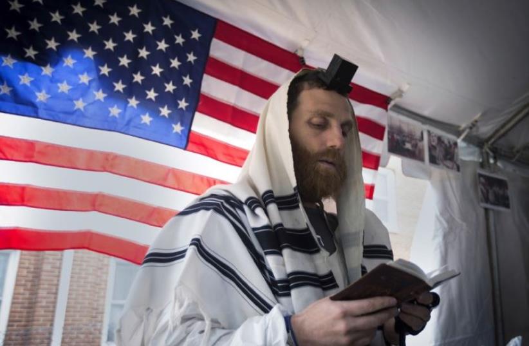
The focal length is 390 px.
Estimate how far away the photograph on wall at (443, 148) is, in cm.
326.0
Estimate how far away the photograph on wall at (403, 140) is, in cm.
305.5
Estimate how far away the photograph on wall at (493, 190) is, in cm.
351.4
